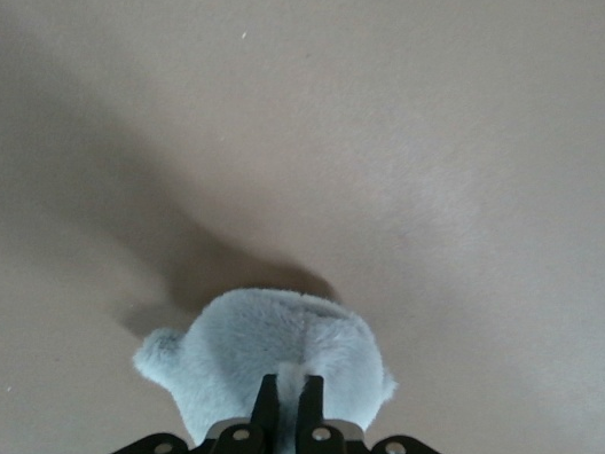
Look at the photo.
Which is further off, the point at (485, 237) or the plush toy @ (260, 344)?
the point at (485, 237)
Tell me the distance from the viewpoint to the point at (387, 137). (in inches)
7.5 in
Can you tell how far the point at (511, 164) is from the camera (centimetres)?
20.3 cm
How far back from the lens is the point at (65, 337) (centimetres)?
20.6 cm
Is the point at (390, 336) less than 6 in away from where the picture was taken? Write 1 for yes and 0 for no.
0
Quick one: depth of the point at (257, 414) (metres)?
0.130 m
